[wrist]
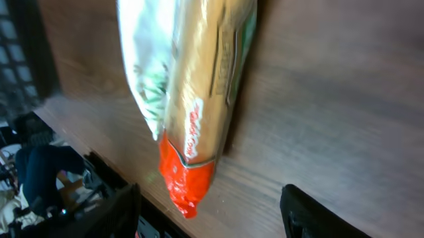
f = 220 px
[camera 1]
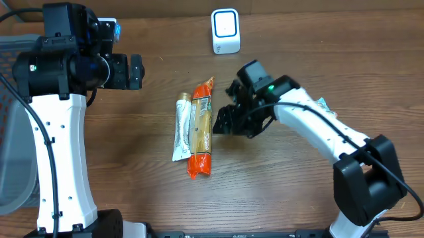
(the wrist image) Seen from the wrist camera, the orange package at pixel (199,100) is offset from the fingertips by 0.7 cm to the left.
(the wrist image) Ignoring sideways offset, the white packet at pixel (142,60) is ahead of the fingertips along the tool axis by 10.9 cm.
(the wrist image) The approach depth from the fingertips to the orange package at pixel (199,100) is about 6.1 cm.
